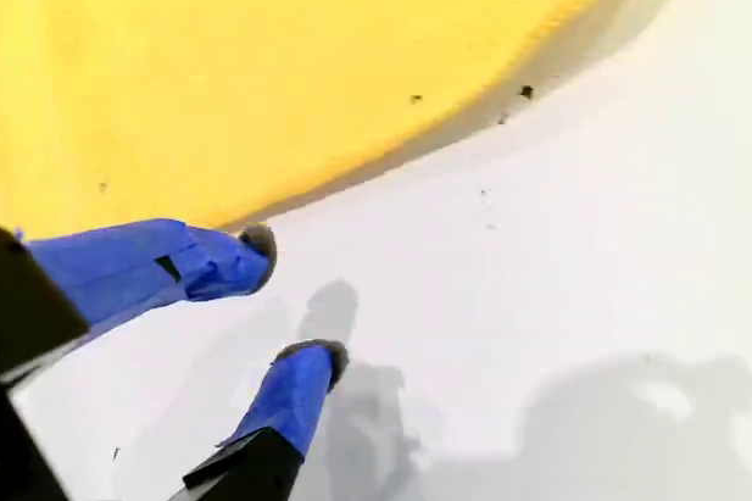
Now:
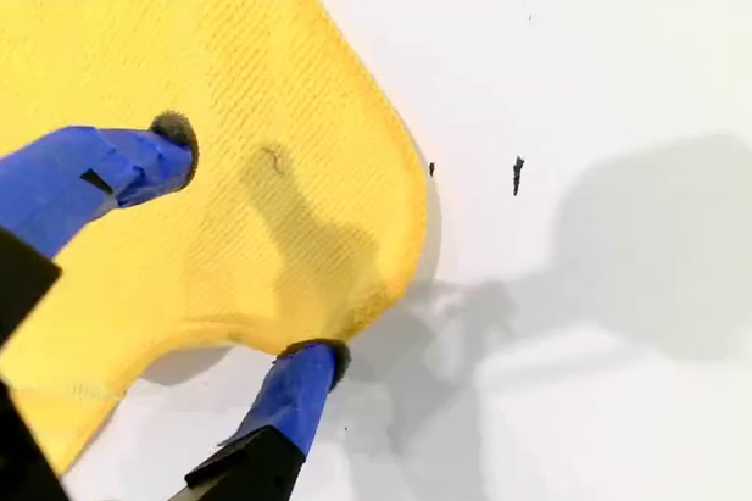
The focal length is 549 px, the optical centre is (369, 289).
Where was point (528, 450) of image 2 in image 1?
out of view
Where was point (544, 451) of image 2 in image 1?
out of view
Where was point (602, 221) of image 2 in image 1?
out of view
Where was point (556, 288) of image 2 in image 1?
out of view
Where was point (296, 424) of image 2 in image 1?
on the gripper
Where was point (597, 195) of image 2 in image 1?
out of view
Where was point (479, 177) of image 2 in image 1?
out of view
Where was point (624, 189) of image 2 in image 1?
out of view
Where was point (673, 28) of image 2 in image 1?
out of view
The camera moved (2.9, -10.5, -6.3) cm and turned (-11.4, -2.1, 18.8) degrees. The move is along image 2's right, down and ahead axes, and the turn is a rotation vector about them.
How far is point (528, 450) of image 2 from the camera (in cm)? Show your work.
In image 1: out of view, so can't triangulate
Estimated depth ≈ 16.7 cm
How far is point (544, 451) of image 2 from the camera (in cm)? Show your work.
In image 1: out of view, so can't triangulate
Estimated depth ≈ 16.6 cm
